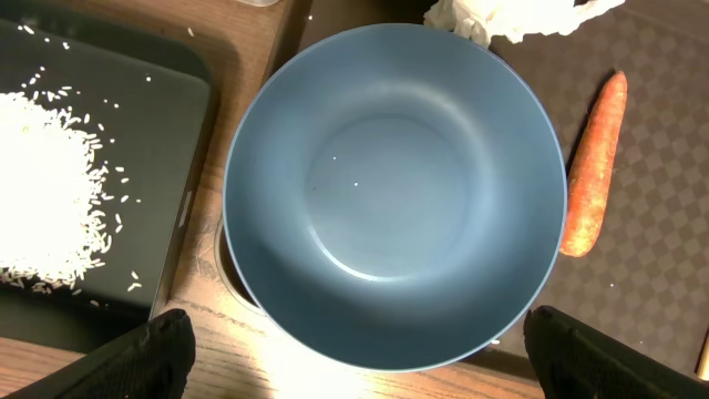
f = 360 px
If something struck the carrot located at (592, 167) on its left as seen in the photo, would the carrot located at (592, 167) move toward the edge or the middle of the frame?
the edge

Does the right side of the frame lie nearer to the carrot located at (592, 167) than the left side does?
yes

